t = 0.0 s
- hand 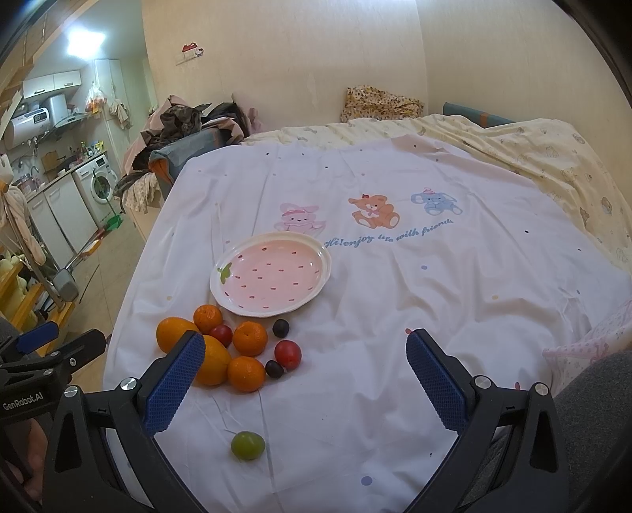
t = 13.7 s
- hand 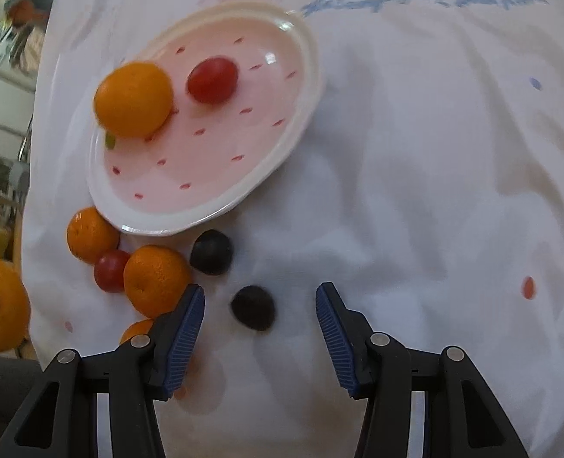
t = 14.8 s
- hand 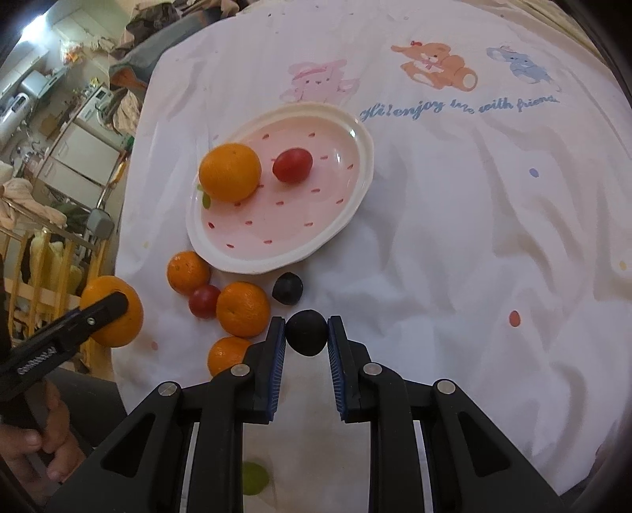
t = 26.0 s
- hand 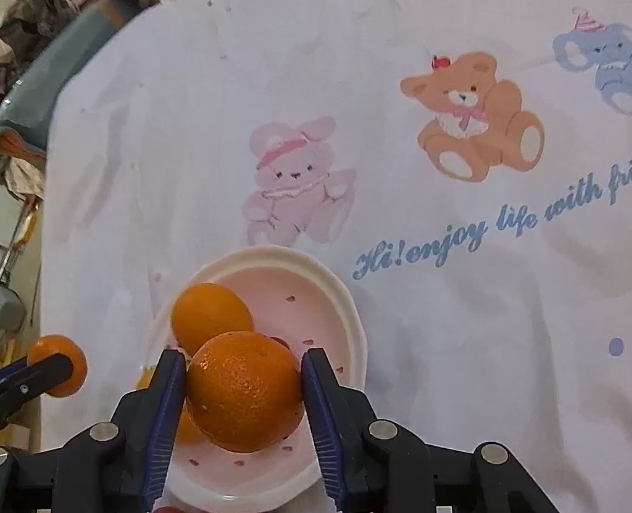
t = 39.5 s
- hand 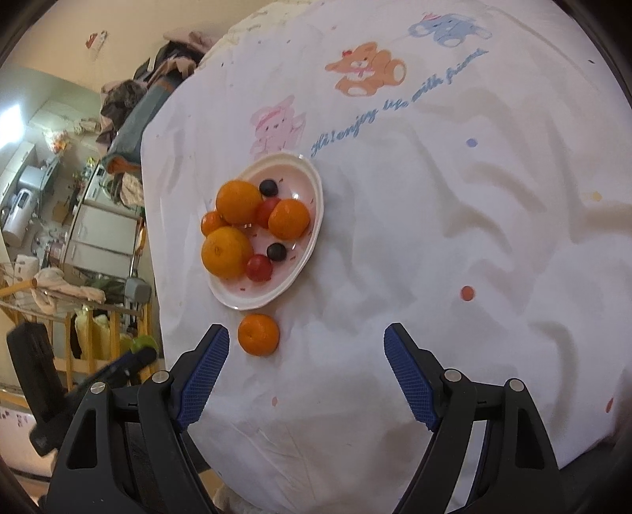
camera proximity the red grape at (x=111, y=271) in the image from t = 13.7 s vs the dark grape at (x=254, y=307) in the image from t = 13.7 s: dark grape
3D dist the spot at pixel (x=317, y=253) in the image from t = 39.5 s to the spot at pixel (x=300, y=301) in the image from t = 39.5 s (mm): 50
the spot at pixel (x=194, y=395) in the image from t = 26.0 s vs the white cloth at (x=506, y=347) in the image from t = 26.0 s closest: spot at pixel (x=194, y=395) in the image from t = 26.0 s
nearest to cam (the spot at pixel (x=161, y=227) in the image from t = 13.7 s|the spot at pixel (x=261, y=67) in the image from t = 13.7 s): spot at pixel (x=161, y=227) in the image from t = 13.7 s
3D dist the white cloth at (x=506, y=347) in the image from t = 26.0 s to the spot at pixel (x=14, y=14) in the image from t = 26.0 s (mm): 1018
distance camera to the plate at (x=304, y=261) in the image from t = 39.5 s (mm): 219
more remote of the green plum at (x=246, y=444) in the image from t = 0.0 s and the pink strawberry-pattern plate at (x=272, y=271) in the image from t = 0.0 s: pink strawberry-pattern plate
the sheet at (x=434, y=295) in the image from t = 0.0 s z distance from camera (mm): 313
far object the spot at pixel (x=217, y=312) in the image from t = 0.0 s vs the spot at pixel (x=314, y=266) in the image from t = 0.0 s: spot at pixel (x=314, y=266) in the image from t = 0.0 s
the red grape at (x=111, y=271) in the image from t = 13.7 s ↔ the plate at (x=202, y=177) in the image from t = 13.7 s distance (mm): 88
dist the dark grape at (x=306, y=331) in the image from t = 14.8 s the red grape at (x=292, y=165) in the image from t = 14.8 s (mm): 155
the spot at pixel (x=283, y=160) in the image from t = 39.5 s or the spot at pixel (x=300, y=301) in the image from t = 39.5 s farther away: spot at pixel (x=283, y=160) in the image from t = 39.5 s
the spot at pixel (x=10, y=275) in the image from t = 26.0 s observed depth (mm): 1844
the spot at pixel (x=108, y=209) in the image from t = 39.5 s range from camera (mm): 1990
